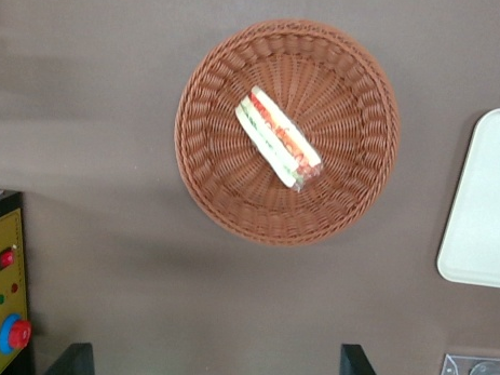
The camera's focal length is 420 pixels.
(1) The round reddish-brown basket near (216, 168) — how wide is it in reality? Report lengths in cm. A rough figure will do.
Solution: 29
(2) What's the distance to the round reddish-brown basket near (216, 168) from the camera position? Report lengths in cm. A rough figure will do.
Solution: 60
